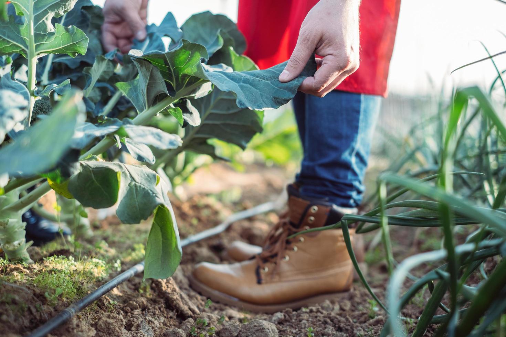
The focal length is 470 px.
In this picture, how far from the camera is the blue jeans? 88.4cm
In this picture, how far from the camera is the dark shoe in background? 93.2cm
In this picture, how far from the camera is the boot lace near (275, 245)? 91.7cm
In this picture, how far from the camera is the tan leather boot near (285, 264)? 90.1cm
In this picture, how far from the camera is the boot sole near (258, 306)? 88.1cm
